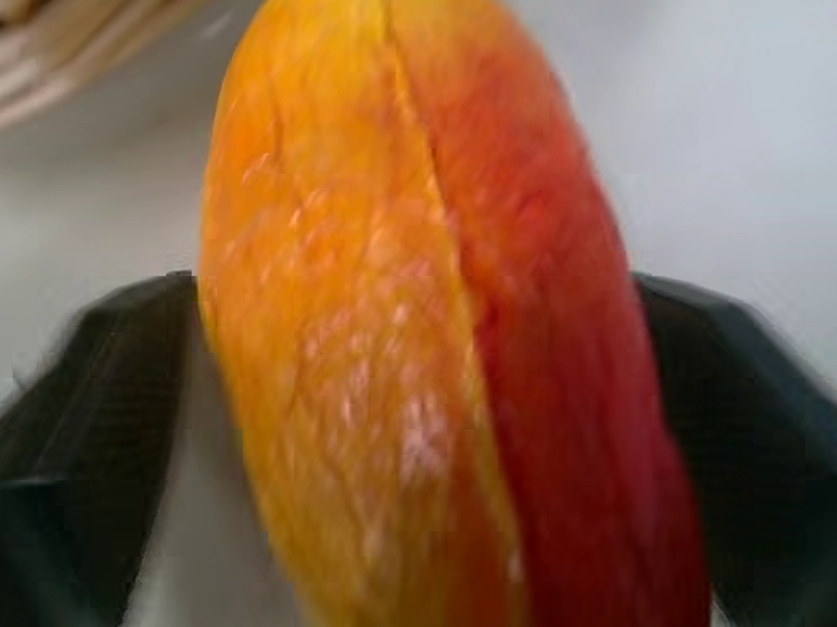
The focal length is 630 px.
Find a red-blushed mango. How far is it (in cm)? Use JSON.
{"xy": [425, 318], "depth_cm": 5.6}
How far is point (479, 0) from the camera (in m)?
0.079
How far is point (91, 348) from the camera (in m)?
0.070
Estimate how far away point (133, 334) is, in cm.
7.3
